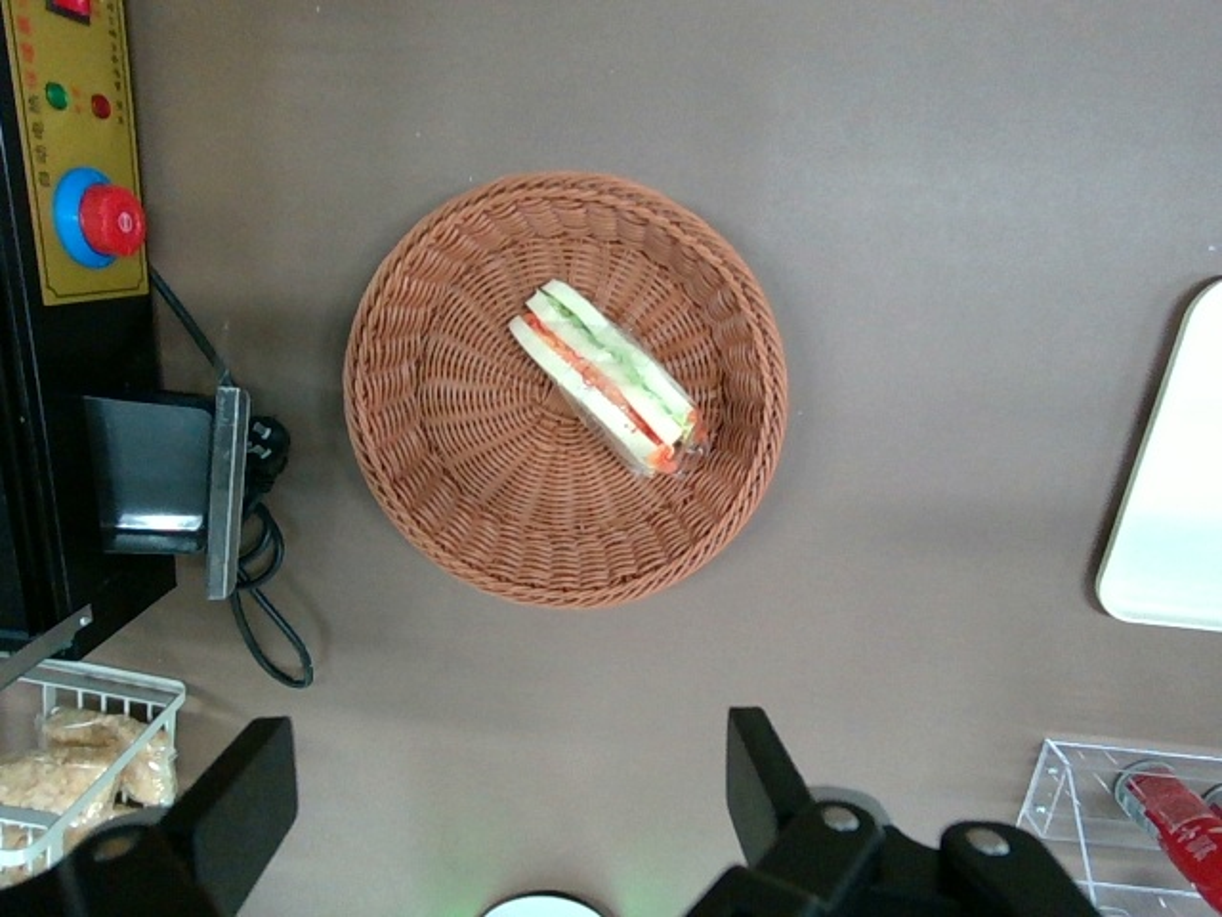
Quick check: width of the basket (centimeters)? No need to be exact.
Around 29cm.

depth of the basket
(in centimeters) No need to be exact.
Around 55cm.

